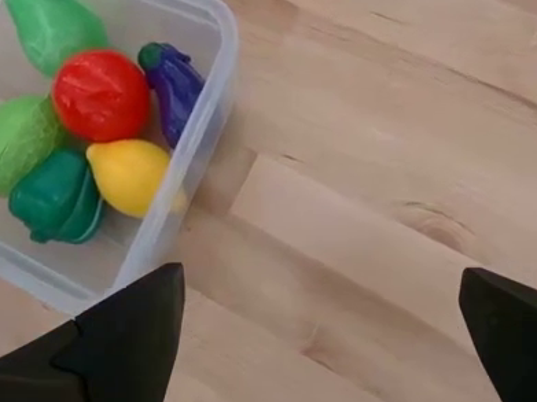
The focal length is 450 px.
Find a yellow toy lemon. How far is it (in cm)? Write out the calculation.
Position in the image: (129, 162)
Opposite edges: (107, 200), (137, 140)
Apparent span = sqrt((137 - 107)**2 + (200 - 140)**2) = 67 px
True span ~ 3.8 cm
Distance from the camera = focal length * true span / apparent span = 450 * 3.8 / 67 = 25.5 cm
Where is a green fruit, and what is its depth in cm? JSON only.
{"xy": [19, 132], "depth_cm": 25.6}
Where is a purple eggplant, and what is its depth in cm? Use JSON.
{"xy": [175, 80], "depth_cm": 25.4}
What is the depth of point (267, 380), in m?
0.26
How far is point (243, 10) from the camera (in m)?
0.29
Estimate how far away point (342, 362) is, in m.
0.25
